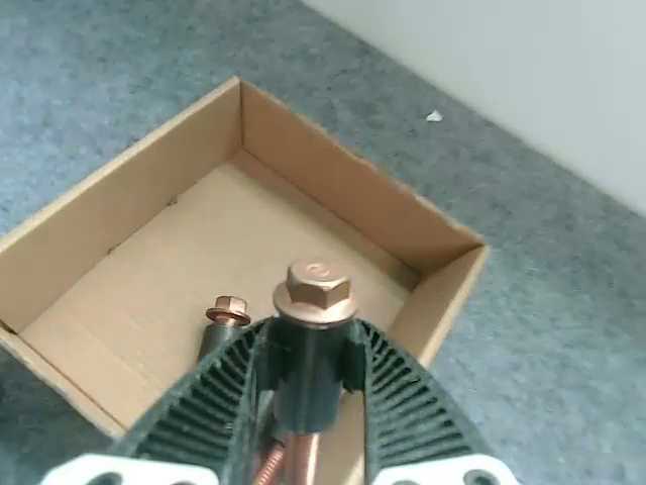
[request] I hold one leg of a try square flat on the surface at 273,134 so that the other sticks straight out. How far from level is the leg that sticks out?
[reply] 2°
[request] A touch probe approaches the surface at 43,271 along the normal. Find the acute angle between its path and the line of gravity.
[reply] 89°
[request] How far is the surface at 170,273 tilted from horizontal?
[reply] 1°
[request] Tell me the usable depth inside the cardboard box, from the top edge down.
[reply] 0.050 m
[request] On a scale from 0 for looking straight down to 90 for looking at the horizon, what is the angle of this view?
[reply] 32°
